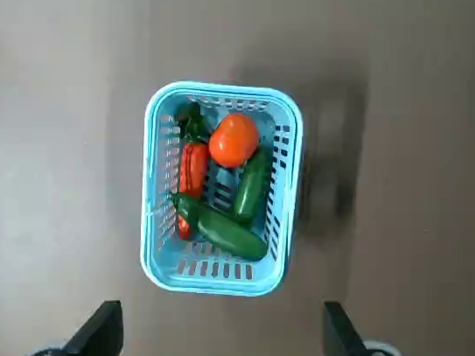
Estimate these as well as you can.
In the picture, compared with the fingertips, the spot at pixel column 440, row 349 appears lower.
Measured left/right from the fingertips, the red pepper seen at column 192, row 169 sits 7.6 centimeters to the left.
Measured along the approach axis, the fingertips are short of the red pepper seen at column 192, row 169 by 39.8 centimeters.
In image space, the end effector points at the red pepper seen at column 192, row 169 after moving up.
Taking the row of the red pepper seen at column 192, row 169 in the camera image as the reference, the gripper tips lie below it.
